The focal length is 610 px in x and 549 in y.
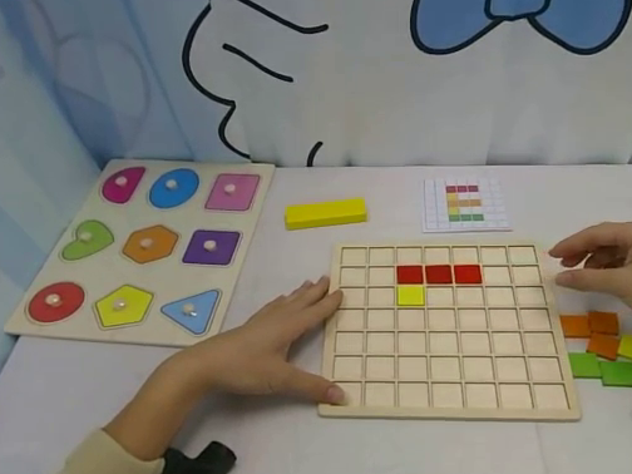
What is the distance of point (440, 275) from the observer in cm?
62.2

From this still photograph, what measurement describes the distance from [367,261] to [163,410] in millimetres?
279

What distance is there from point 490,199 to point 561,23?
0.211m

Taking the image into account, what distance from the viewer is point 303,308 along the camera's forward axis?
58.3cm

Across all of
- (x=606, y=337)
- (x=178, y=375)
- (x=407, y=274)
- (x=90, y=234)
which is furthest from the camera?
(x=90, y=234)

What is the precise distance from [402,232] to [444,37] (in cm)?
22.6

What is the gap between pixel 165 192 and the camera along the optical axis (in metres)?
0.748

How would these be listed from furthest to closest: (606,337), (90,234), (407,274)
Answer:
(90,234), (407,274), (606,337)

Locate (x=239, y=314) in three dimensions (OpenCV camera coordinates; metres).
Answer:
(-0.078, 0.086, 0.615)

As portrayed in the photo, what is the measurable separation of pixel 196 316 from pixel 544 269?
0.356m

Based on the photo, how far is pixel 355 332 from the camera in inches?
23.03

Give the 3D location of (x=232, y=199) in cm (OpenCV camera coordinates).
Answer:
(-9.9, -4.9, 73.4)

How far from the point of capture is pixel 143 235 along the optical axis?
2.314ft

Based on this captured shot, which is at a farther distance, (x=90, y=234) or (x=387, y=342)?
(x=90, y=234)

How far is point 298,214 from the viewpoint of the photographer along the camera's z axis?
0.700 meters

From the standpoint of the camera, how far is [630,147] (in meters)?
0.707

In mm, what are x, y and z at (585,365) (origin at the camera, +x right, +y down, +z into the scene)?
(241, 127, 529)

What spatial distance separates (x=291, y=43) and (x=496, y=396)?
1.436 ft

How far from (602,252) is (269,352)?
32.7 cm

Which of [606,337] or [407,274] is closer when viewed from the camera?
[606,337]

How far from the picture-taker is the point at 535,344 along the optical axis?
21.78 inches

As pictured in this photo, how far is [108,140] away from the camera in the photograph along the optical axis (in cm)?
79.1

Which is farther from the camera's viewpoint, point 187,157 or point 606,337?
point 187,157
